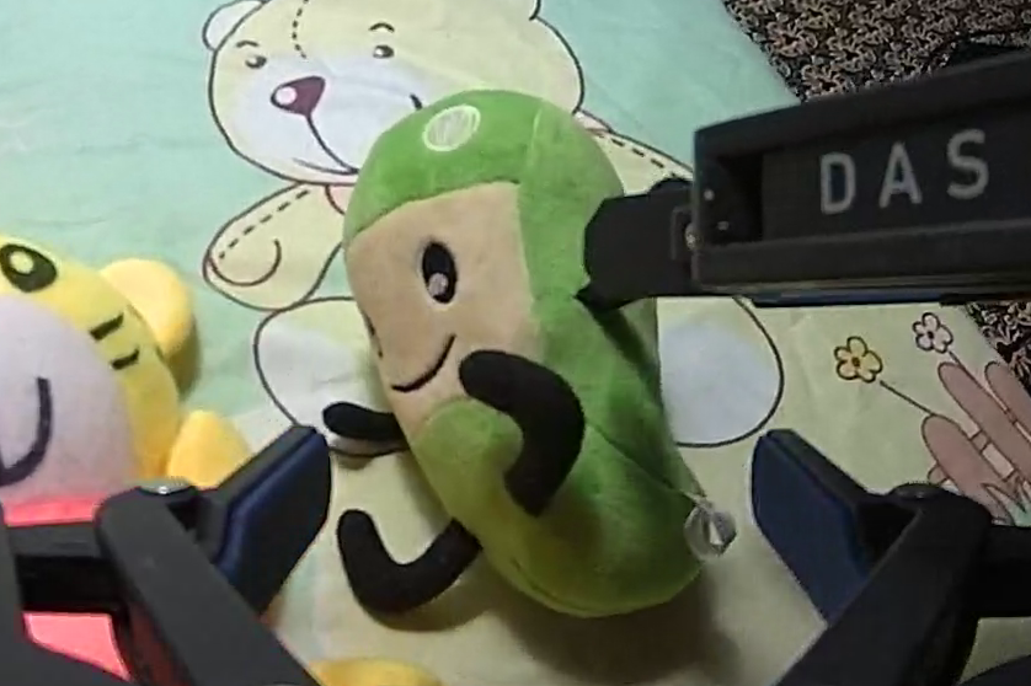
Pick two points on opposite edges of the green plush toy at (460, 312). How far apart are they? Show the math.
Physical span: about 12.4 cm
Opposite edges: (397, 123), (561, 613)
Span in pixels = sqrt((561 - 397)^2 + (613 - 123)^2) = 517 px
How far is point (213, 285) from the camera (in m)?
0.266
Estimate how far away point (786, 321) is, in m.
0.297
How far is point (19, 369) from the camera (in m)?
0.161
